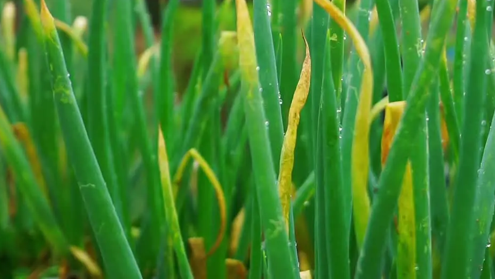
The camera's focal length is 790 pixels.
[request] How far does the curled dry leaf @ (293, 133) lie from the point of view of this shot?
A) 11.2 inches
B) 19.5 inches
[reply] B
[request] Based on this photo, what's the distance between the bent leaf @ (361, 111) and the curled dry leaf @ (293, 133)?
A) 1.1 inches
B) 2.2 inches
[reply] B
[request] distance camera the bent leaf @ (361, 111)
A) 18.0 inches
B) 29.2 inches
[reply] A
